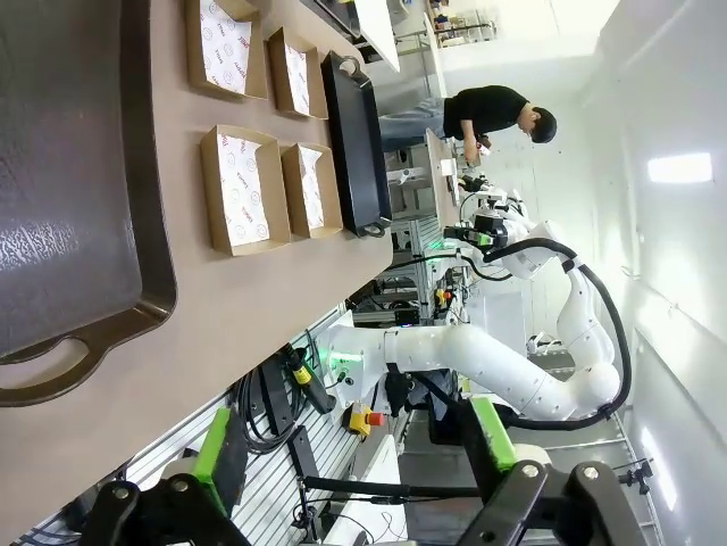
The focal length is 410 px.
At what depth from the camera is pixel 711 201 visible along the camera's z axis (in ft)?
6.259

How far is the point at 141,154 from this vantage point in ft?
1.028

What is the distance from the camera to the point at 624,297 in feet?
12.629

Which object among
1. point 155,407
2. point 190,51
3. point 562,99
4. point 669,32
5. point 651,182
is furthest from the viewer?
point 562,99

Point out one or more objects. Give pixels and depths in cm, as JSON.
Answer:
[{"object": "big brown tray", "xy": [68, 171], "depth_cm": 25.5}]

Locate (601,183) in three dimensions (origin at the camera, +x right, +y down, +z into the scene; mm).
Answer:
(2736, -1083, 4083)

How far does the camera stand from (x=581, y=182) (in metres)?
4.386

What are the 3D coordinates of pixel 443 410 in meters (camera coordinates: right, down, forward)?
(0.605, 0.983, 2.932)

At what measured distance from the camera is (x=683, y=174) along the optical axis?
225.5 centimetres

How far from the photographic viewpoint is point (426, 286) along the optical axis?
8.208 feet

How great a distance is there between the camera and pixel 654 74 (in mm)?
2308

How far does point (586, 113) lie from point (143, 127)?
16.628 ft

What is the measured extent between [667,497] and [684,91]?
10.053 feet

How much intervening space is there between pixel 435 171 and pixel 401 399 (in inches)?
55.45

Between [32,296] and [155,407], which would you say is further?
[155,407]

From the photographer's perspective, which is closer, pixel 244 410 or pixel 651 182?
pixel 244 410

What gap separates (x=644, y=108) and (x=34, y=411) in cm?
389.0

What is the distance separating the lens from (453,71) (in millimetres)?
4030
